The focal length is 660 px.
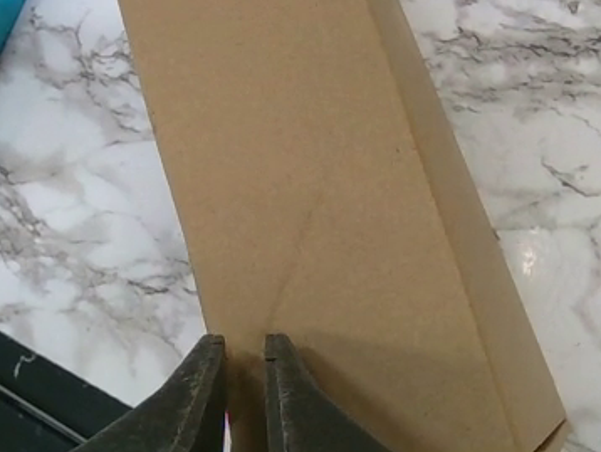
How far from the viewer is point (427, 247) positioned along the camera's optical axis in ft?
0.47

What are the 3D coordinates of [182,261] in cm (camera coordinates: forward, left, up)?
(38.4, 7.0, -2.1)

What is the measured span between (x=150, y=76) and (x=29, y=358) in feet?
1.01

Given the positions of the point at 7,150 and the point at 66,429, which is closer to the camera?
the point at 66,429

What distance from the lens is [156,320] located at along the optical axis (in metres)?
0.38

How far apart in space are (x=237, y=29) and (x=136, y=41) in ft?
0.09

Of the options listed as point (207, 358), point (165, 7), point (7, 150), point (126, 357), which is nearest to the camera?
point (207, 358)

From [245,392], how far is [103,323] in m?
0.28

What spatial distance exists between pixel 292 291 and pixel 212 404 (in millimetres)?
42

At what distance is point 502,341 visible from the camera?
157 millimetres

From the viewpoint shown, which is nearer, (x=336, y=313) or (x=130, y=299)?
(x=336, y=313)

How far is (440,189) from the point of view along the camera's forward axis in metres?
0.15

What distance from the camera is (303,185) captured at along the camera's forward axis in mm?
152

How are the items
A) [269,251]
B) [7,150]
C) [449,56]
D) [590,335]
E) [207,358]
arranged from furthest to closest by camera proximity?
[7,150]
[449,56]
[590,335]
[269,251]
[207,358]

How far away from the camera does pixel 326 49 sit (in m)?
0.16

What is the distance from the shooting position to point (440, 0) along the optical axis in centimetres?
35.4

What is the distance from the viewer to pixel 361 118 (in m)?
0.15

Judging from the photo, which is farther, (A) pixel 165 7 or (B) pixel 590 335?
(B) pixel 590 335

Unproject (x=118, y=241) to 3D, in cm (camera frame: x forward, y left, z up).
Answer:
(40.6, 11.3, -1.0)

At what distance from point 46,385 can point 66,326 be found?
4.0 centimetres

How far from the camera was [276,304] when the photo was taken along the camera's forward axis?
148 mm

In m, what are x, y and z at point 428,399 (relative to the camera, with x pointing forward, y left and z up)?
(0.134, -0.026, -0.036)

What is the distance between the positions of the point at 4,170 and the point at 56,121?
5.4 centimetres
